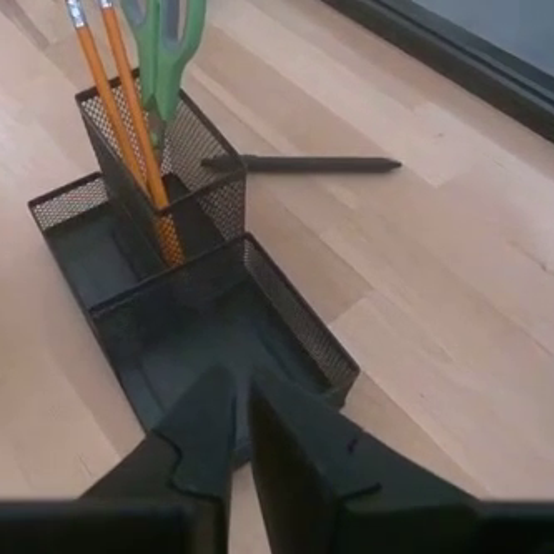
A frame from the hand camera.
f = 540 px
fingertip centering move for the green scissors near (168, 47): 2.7 cm left, 8.2 cm up
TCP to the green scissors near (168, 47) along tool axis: 23.6 cm
